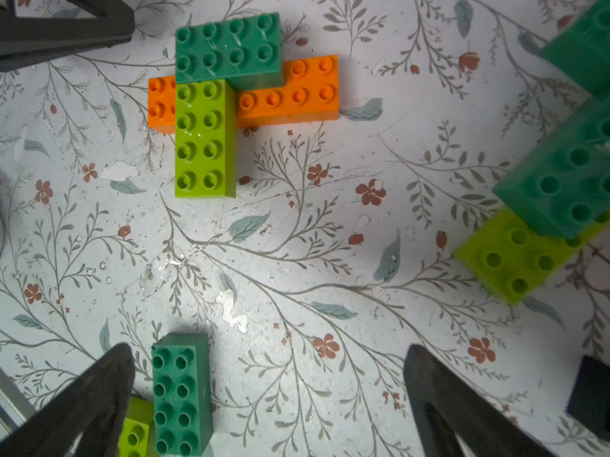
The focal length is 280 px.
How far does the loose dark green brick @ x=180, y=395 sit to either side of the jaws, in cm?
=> 5.7 cm left
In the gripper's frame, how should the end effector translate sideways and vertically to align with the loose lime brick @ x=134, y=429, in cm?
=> 9.0 cm left; 11.7 cm down
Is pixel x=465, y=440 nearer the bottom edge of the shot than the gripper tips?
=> yes
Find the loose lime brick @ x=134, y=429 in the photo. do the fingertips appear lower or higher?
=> higher
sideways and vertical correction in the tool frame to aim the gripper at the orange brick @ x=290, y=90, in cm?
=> 1.1 cm right; 7.0 cm up
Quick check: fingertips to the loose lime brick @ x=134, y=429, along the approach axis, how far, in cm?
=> 3.8 cm
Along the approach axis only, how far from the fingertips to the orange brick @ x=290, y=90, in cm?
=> 12.0 cm
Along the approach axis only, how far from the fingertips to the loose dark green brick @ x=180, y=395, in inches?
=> 1.7 in
